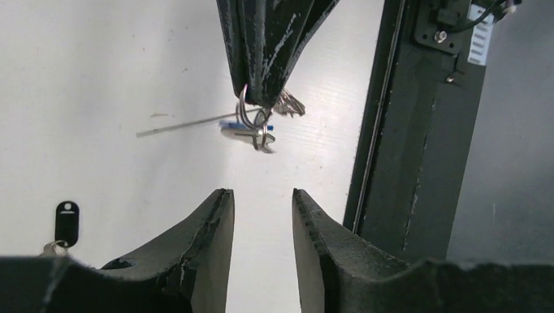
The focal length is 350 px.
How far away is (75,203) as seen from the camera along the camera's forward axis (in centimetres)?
35.6

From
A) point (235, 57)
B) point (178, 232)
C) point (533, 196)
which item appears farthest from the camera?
point (533, 196)

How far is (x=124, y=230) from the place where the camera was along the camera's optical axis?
0.37 metres

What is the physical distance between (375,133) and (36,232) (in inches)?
15.51

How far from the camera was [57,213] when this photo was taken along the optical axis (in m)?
0.35

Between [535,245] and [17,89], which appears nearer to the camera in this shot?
[17,89]

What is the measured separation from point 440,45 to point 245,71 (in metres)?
0.40

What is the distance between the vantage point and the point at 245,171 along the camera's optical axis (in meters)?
0.40

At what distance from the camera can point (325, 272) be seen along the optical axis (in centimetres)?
7.0

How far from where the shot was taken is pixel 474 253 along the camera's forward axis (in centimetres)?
48.3

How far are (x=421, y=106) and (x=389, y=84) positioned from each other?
5.0 centimetres

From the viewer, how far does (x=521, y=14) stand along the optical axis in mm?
480

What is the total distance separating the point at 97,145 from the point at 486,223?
0.50 meters

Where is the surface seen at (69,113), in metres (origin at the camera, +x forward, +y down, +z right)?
(0.350, -0.044, -0.212)

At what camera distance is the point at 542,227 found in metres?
0.51

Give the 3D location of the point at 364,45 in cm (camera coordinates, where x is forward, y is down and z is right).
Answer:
(42.4, -13.3, 10.4)

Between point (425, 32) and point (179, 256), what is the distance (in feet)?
1.47

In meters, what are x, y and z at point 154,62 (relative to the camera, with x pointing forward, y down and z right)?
(0.368, -0.099, -0.130)

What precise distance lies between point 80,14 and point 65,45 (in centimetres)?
3.6

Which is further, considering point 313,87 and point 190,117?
point 313,87

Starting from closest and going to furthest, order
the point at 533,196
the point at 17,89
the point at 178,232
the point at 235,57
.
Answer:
the point at 178,232 → the point at 235,57 → the point at 17,89 → the point at 533,196

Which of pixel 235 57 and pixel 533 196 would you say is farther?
pixel 533 196

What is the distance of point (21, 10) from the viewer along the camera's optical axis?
334mm
